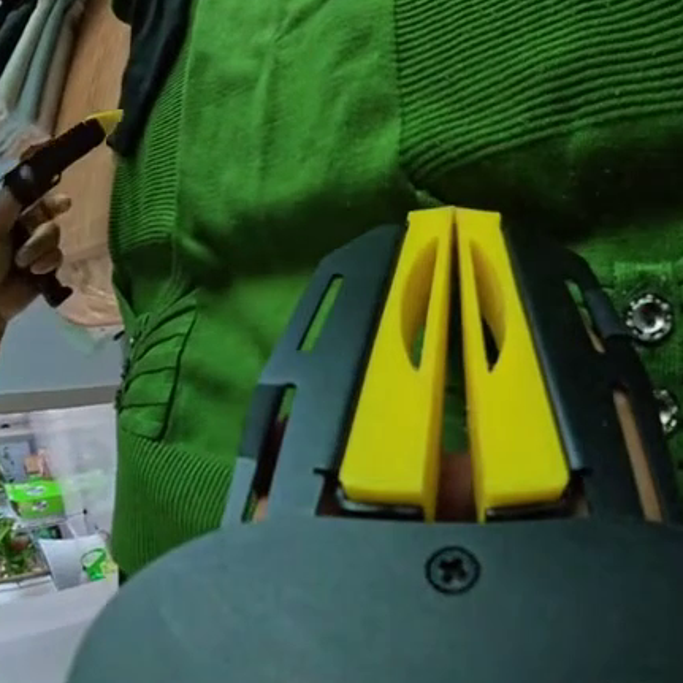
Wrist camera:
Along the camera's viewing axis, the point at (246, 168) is 32.0 cm out.
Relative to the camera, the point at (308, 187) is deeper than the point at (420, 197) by 5.0 cm.
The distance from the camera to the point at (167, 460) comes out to 37.7 cm.
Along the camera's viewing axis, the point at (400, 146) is 22.0 cm out.
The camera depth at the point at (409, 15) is 21.1 cm.
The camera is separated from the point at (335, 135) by 25.1 cm.
